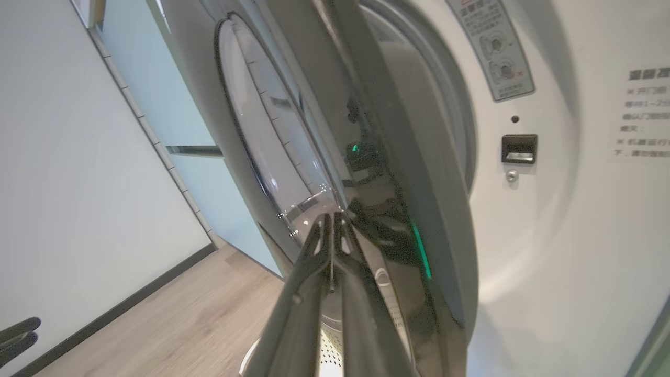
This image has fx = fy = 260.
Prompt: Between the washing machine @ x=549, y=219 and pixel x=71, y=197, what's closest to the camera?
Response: The washing machine @ x=549, y=219.

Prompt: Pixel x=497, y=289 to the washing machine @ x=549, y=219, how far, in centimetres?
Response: Roughly 8.4 centimetres.

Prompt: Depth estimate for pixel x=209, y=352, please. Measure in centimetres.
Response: Roughly 64.5 centimetres.

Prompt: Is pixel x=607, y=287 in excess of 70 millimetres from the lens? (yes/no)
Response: Yes.

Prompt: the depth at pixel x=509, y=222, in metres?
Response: Roughly 0.178 metres.

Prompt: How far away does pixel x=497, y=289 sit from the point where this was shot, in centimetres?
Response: Roughly 20.8 centimetres.

